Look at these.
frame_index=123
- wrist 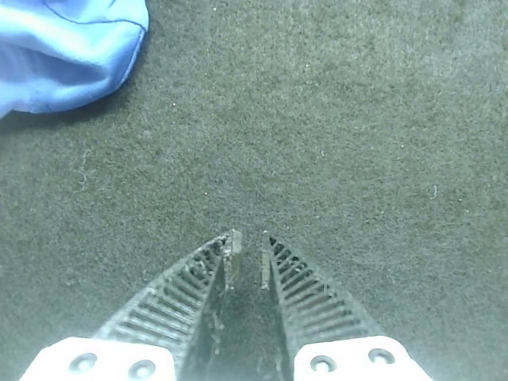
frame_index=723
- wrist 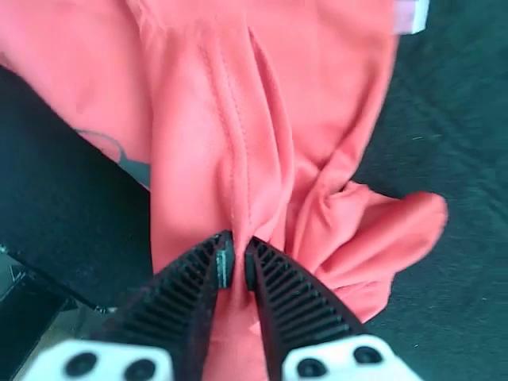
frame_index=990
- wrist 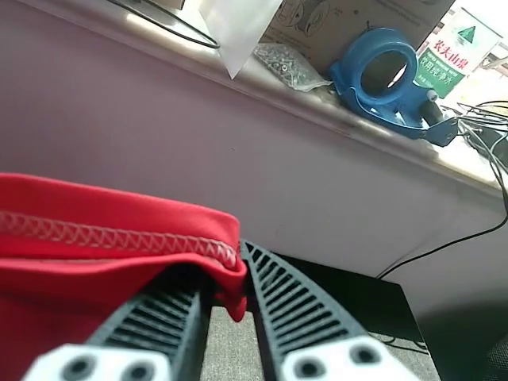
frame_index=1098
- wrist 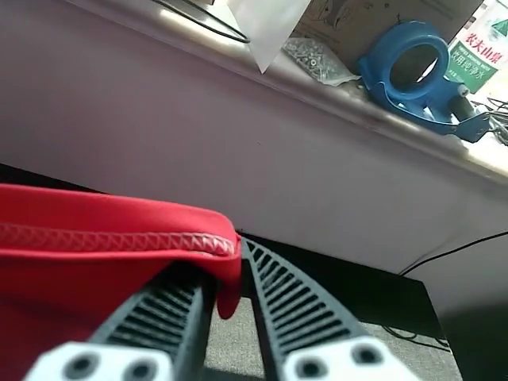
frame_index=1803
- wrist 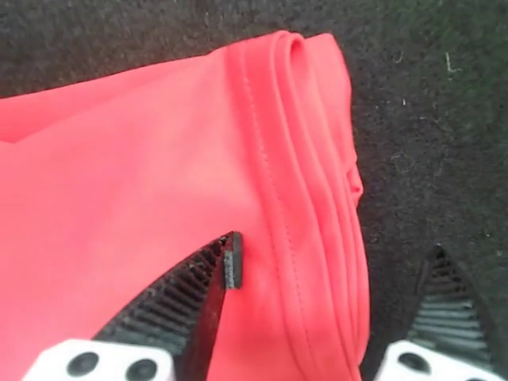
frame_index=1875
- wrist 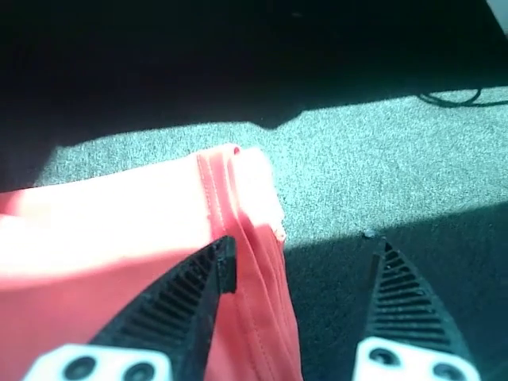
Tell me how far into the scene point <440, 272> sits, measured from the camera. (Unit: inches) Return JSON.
{"answer_in": 8.7}
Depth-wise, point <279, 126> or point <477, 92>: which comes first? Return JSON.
{"answer": "point <279, 126>"}
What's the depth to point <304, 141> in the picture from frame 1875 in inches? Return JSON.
{"answer_in": 9.1}
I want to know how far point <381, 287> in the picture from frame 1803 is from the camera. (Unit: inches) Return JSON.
{"answer_in": 6.2}
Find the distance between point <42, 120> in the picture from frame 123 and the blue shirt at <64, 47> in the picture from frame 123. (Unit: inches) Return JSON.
{"answer_in": 1.4}
